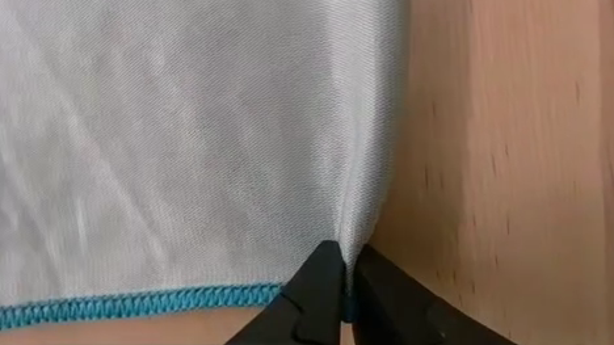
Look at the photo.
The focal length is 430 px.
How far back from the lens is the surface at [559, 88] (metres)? 0.097 metres.
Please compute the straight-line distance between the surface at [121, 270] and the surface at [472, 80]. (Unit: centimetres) 10.1 centimetres.
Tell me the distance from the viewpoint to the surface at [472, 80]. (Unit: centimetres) 9.9 centimetres.
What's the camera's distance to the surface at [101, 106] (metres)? 0.111 metres.
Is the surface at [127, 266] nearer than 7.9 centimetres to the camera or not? No.
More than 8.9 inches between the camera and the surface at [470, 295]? No.
